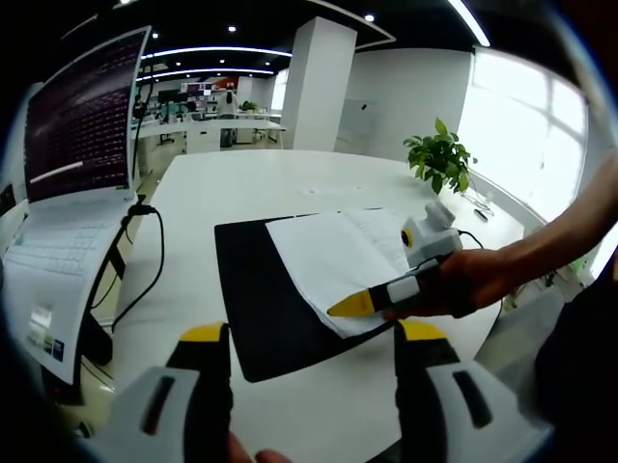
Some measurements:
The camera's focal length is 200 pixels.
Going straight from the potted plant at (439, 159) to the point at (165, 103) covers 5.79 m.
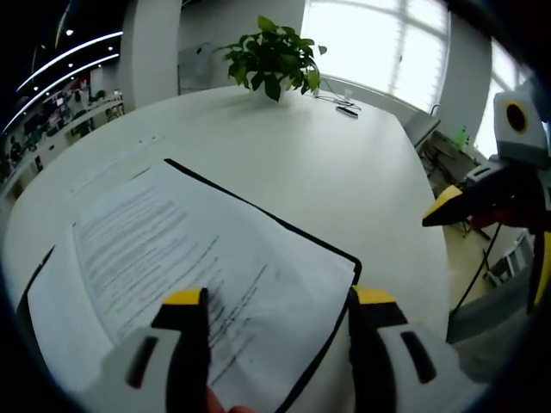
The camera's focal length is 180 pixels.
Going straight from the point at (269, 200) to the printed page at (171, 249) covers 0.12 m.
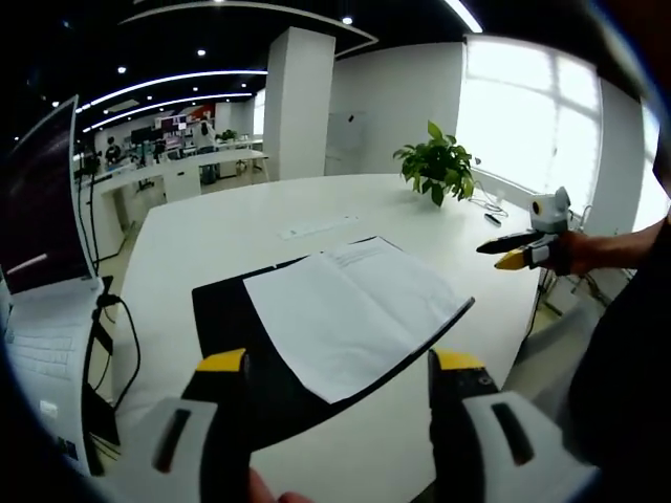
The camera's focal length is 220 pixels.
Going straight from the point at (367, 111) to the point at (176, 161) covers 2.78 m.
